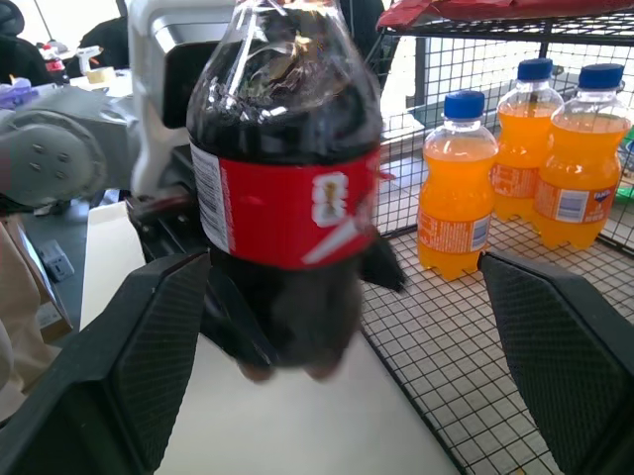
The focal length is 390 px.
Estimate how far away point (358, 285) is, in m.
0.143
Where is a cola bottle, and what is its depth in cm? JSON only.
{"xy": [280, 251], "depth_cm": 11.9}
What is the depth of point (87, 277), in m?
0.436
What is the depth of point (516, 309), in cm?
8.4
